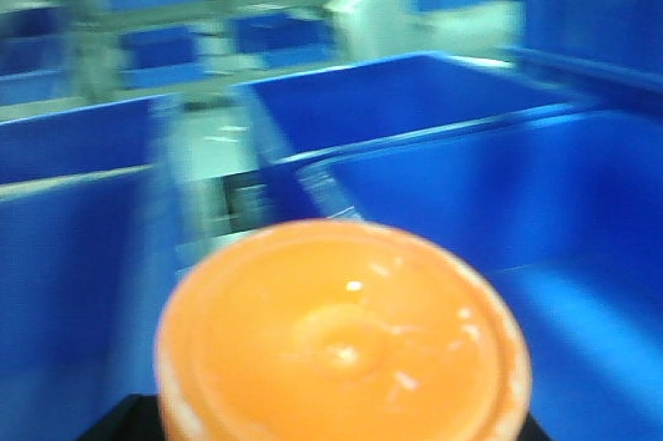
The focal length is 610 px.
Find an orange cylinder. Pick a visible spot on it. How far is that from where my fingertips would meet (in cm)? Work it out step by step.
Where the fingertips would meet: pixel (310, 409), depth ≈ 12.0 cm
Orange cylinder: pixel (342, 360), depth ≈ 8.6 cm
Forward = object depth - fingertip depth = 8.6 - 12.0 = -3.4 cm
Right of the fingertips ≈ 0.4 cm
Down from the fingertips ≈ -1.5 cm
Distance = √(forward² + right² + down²) = √((-3.4)² + 0.4² + (-1.5)²) = 3.7 cm
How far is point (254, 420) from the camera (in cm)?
7.8
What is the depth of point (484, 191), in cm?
64.0
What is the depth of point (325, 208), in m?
0.505
